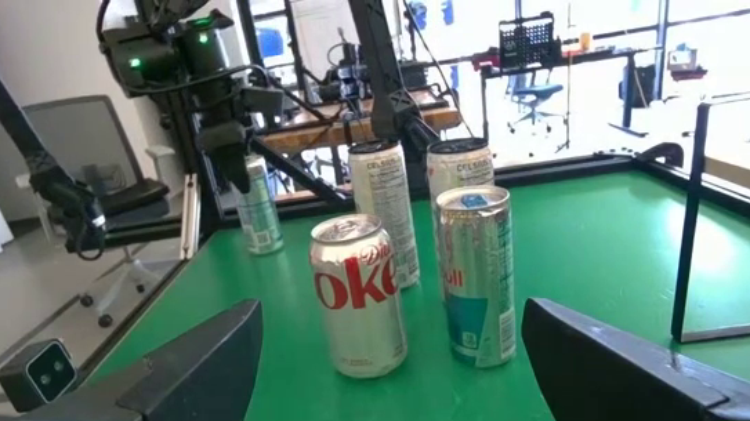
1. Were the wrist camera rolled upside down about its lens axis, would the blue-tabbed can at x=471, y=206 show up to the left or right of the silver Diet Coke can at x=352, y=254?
left
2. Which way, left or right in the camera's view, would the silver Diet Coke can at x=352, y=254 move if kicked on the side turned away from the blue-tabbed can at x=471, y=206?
right
